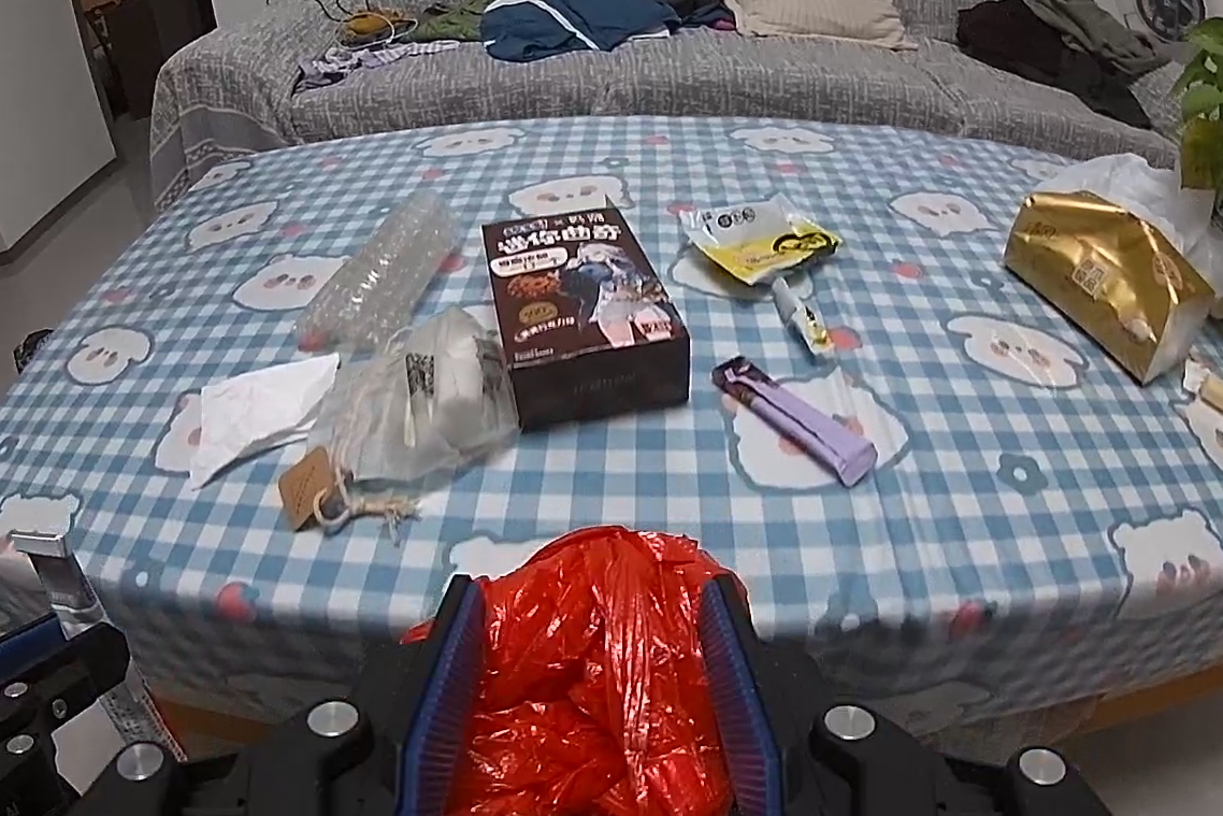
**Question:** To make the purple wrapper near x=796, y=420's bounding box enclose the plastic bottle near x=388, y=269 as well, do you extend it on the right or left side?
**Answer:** left

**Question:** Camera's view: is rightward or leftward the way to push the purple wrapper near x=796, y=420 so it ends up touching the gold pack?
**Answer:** rightward

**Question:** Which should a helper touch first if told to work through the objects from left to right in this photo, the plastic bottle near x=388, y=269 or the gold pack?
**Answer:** the plastic bottle

